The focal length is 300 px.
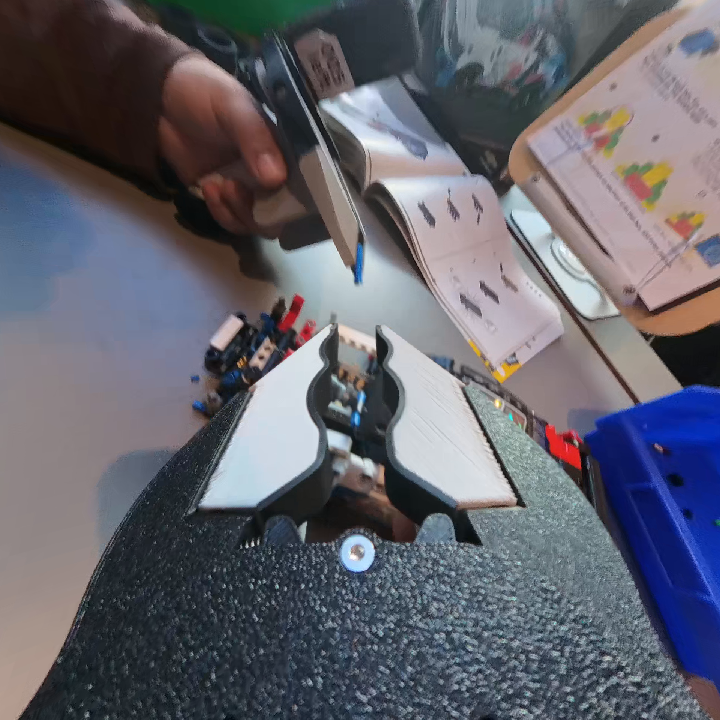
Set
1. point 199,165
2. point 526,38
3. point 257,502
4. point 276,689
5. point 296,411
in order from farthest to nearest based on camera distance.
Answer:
point 526,38
point 199,165
point 296,411
point 257,502
point 276,689

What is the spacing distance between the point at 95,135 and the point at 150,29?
0.253ft

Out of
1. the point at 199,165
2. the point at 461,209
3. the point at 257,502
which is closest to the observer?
the point at 257,502

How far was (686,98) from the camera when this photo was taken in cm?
35.0

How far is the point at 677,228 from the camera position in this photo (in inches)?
14.07

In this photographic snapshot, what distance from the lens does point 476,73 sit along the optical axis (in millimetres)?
540

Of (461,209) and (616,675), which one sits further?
(461,209)

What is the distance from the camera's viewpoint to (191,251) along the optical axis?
232mm

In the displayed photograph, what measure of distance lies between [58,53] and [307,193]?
0.586 ft

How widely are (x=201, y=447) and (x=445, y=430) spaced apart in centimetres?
6.3

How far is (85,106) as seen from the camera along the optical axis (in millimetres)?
200

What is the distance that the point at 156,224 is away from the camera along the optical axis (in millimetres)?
229

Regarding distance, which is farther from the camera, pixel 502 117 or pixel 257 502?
pixel 502 117

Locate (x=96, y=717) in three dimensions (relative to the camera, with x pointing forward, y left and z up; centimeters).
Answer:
(3.6, 3.1, -4.3)

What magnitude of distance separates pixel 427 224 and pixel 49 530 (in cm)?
37.6

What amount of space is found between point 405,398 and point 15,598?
0.588ft

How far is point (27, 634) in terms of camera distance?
120 mm

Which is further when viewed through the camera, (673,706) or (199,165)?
(199,165)

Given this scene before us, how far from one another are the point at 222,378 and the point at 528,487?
0.531ft

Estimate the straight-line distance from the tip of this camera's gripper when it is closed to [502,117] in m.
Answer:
0.588

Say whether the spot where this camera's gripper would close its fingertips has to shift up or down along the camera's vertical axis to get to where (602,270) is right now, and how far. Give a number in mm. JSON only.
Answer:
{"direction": "up", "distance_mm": 99}

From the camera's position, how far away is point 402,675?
0.039 metres

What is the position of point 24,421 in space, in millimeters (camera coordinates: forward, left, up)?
(149, 165, -30)

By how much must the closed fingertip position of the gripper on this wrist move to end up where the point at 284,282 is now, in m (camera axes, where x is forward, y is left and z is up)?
(0.101, 0.063, 0.051)

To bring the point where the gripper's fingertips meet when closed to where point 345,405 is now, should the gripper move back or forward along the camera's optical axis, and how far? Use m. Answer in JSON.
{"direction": "forward", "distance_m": 0.023}

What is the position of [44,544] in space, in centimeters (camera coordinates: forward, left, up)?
(13.3, 13.9, -8.1)

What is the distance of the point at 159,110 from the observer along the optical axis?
19.9cm
